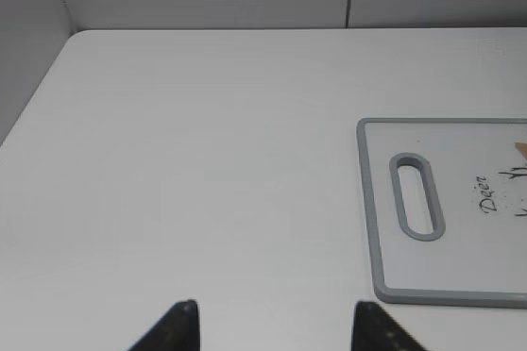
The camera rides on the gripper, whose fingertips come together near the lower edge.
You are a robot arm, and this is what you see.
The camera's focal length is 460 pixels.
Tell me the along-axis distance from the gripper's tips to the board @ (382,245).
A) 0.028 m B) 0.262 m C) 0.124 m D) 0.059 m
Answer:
B
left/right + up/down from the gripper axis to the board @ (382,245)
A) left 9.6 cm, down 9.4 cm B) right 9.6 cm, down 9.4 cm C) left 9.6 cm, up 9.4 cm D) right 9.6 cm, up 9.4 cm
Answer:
B
